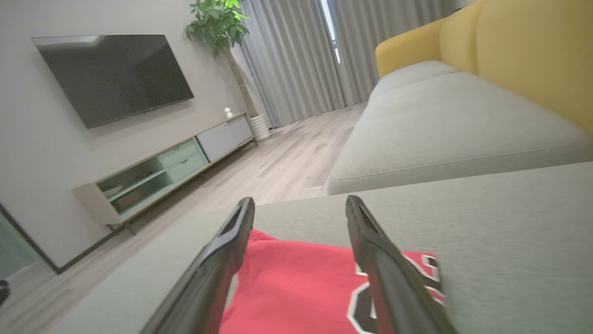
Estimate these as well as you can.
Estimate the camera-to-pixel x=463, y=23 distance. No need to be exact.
124 cm
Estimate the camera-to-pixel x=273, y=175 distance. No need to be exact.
186 cm
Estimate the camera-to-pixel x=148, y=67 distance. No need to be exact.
223 cm
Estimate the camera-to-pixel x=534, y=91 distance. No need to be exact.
62 cm
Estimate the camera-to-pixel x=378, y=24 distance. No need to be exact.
285 cm
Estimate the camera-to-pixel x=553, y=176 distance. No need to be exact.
28 cm
